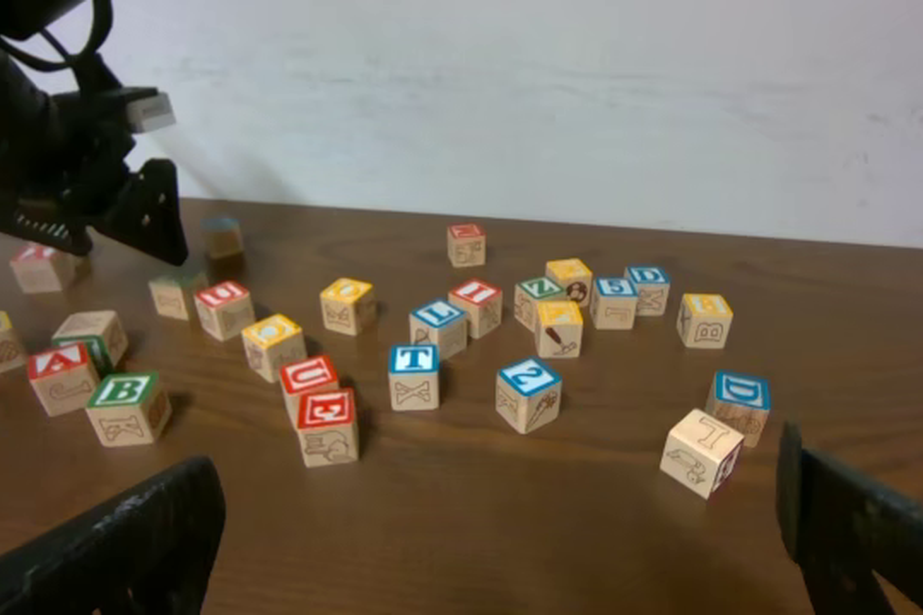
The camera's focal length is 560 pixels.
**In this photo, which way should my eyes move to go from the block at (703,441) to the red-faced cube at (476,298), left or right? Format: JSON**
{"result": "left"}

**Working up from the photo's lower edge, would the red-faced cube at (476,298) be met later than the block at (703,441)? Format: JSON**
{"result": "yes"}

**Viewing this photo on a small screen that starts at the top and scrolls down, which of the green-bordered cube at (130,402) or the red-faced cube at (476,298) comes into view last? Format: JSON**
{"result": "the green-bordered cube"}

**To help someone find the red-faced cube at (476,298), should I tell them to look right of the green-bordered cube at (130,402) in the image? Format: JSON**
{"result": "yes"}

**Taking x to grow rightward, would the offset dx = x_object - x_centre for the green-bordered cube at (130,402) be negative or positive? Format: JSON**
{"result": "negative"}

**With respect to the block at (703,441), does a rightward slide of the gripper in the camera image move it toward it or away from it? Format: JSON**
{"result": "toward it"}

